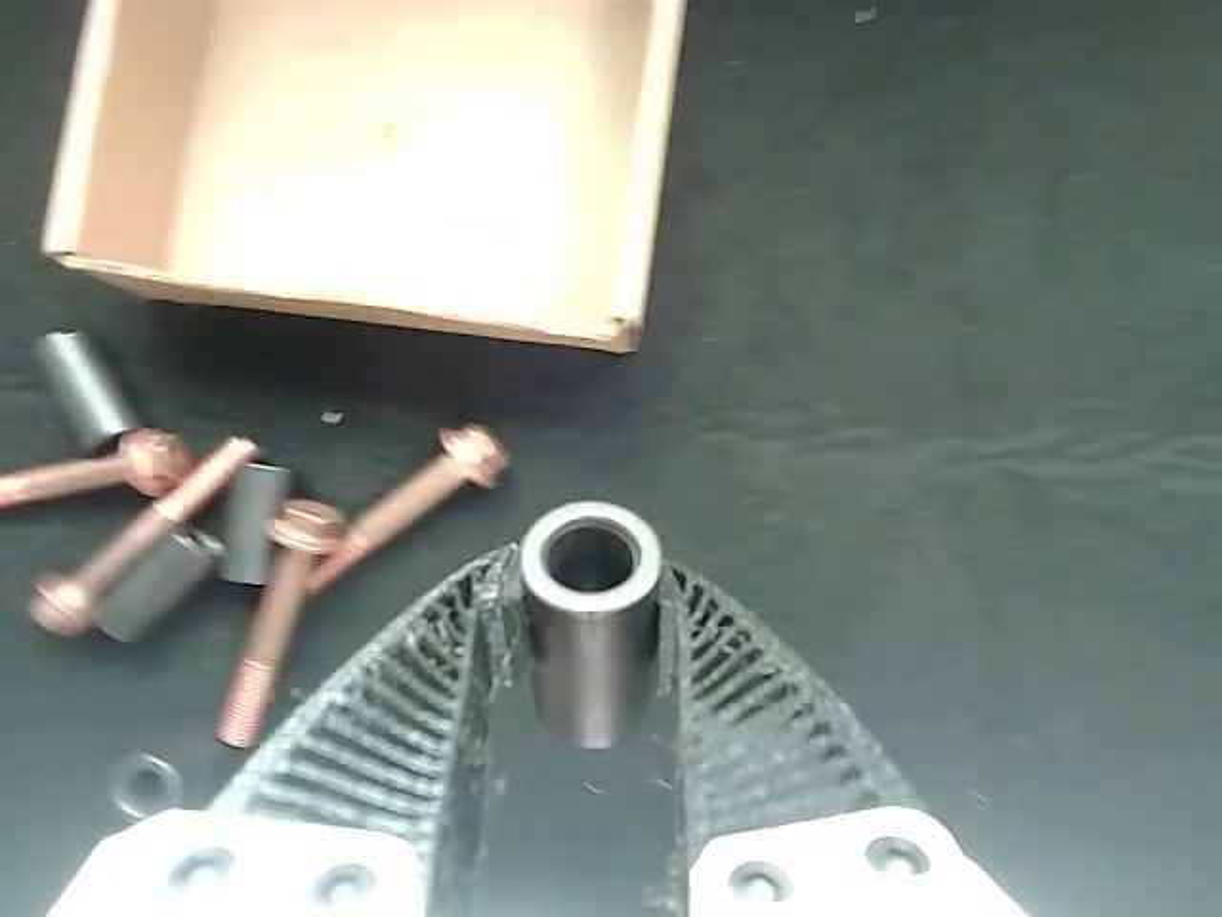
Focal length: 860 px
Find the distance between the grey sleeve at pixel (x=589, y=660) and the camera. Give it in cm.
The camera is 12.1 cm from the grey sleeve at pixel (x=589, y=660).
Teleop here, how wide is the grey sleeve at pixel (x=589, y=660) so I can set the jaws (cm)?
1.8 cm wide.
